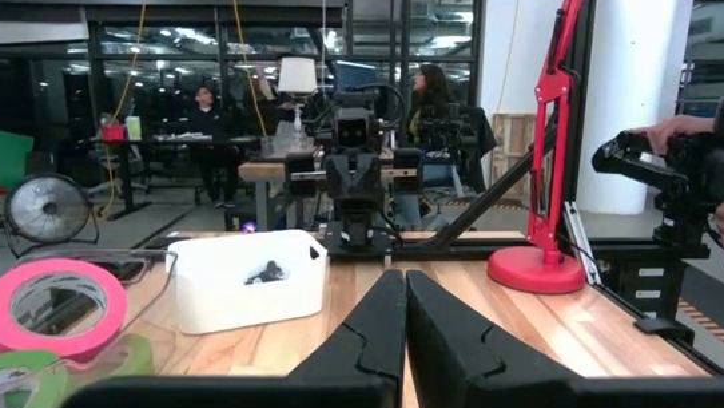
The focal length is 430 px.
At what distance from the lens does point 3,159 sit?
4244 millimetres

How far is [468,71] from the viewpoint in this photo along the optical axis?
472.6cm

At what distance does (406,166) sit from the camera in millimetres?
601

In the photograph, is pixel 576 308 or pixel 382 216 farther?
pixel 382 216

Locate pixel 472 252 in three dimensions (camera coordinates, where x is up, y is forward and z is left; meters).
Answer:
(-0.086, 0.772, -0.198)

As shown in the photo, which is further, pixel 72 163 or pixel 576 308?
pixel 72 163

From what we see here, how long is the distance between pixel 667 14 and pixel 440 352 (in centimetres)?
496.0

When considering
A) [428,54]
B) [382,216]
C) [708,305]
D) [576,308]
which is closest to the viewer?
[576,308]

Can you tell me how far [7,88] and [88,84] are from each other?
2.626 feet

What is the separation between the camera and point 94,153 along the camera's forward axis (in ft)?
14.66

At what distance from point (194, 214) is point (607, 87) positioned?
13.694ft

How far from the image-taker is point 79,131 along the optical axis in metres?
4.53

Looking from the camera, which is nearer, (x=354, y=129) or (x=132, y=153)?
(x=354, y=129)

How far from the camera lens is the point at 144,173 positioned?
4688 millimetres

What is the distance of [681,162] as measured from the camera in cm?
75.1

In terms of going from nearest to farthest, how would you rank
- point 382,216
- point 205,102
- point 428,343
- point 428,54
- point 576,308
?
point 428,343
point 576,308
point 382,216
point 205,102
point 428,54

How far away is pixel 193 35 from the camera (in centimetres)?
444.2

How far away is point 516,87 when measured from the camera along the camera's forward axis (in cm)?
464.0

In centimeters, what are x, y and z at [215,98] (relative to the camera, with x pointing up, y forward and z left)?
(104.6, 432.5, 145.1)

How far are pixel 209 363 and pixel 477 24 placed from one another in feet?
15.95

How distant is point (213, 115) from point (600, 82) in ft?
12.26

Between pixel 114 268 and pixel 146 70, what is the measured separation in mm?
4471

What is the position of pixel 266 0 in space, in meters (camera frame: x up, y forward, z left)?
(2.038, 4.379, 0.958)
